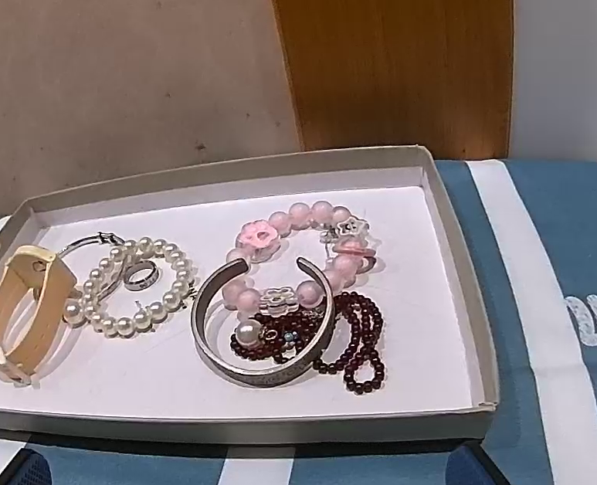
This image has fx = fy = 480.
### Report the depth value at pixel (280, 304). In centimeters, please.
It's 22.3 centimeters away.

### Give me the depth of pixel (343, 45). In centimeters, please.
It's about 30.8 centimeters away.

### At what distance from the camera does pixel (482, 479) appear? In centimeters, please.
The camera is 8.2 centimeters from pixel (482, 479).

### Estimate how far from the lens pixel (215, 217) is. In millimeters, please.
The depth is 308 millimeters.

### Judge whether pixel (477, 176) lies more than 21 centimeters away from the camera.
Yes.

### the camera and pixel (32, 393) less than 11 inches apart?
Yes.

